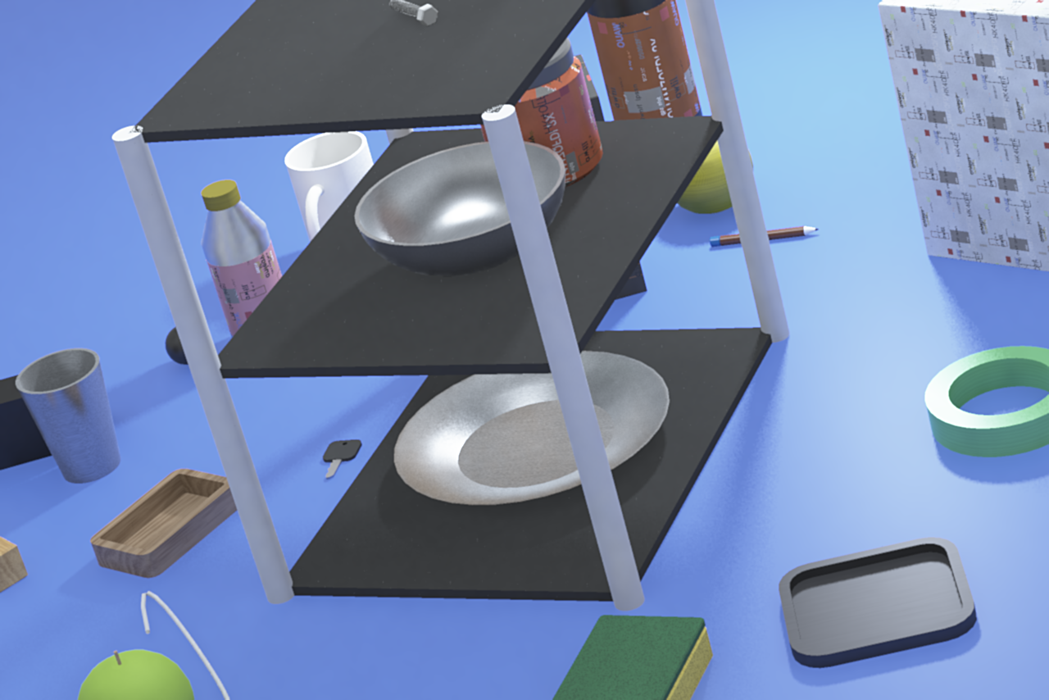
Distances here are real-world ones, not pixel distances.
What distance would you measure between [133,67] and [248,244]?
2.369ft

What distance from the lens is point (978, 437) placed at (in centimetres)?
211.3

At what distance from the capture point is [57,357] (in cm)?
240.4

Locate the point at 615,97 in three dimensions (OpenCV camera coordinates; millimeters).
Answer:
(78, -216, 2609)

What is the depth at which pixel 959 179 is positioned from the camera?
7.642 ft

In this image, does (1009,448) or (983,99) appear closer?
(1009,448)

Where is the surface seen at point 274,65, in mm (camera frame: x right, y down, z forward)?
(-168, -190, 2049)

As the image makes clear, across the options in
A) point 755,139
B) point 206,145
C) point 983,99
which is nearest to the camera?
point 983,99

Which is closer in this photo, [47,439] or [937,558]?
[937,558]

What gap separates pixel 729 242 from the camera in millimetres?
2481

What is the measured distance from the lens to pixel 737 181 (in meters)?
2.264

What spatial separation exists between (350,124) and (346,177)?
0.637 m

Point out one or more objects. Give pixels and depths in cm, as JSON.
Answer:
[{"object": "key", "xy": [340, 454], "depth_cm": 233.4}, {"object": "pen", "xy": [771, 233], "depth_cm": 247.1}]

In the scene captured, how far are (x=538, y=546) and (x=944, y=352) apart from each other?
34.8 centimetres

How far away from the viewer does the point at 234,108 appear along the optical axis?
200.1cm

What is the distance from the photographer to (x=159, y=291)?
104.98 inches

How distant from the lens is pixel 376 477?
7.481 feet

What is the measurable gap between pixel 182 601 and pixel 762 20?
94.3cm
